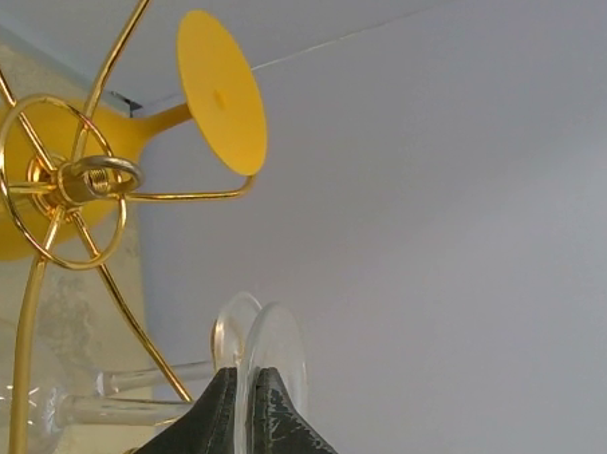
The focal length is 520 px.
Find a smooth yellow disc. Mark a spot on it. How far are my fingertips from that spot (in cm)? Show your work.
Where the fingertips would meet: at (249, 379), depth ~ 14.8 cm
Smooth yellow disc: at (220, 86), depth ~ 23.8 cm
Ahead = object depth - fingertip depth = 23.8 - 14.8 = 9.0 cm
Right of the fingertips ~ -1.9 cm
Down from the fingertips ~ -11.9 cm
Total distance = sqrt(ahead**2 + right**2 + down**2) = sqrt(9.0**2 + (-1.9)**2 + (-11.9)**2) = 15.0 cm
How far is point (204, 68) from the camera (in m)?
0.227
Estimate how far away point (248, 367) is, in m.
0.133
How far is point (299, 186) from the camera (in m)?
0.697
